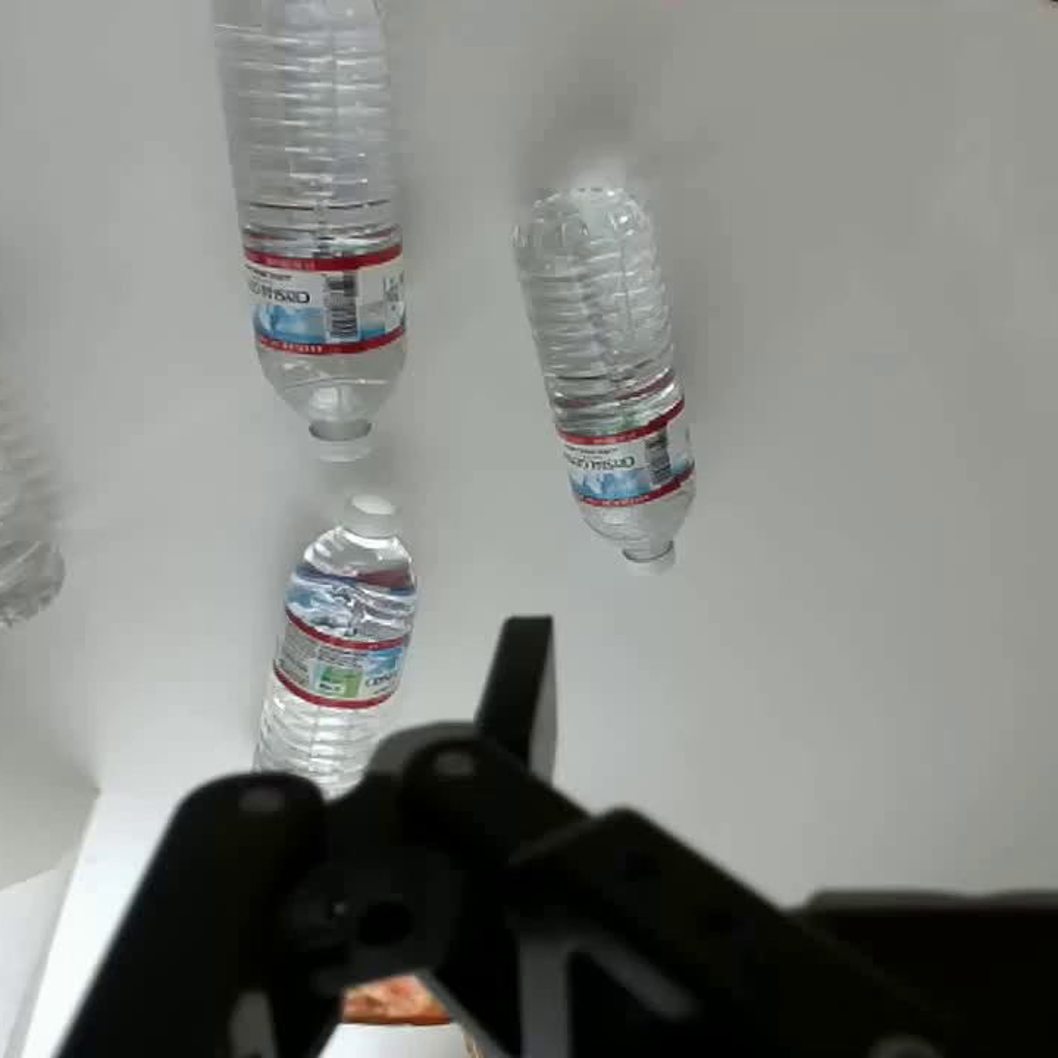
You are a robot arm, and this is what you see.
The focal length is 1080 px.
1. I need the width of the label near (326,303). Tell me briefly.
Something like 3.9 cm.
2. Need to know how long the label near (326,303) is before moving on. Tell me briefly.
6.0 cm.
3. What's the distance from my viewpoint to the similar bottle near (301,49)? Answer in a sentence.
The similar bottle near (301,49) sits about 40.3 cm away.
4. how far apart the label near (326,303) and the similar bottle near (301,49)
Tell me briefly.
Around 9.5 cm, point to point.
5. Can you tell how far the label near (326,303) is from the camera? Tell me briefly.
Close to 44.2 cm.
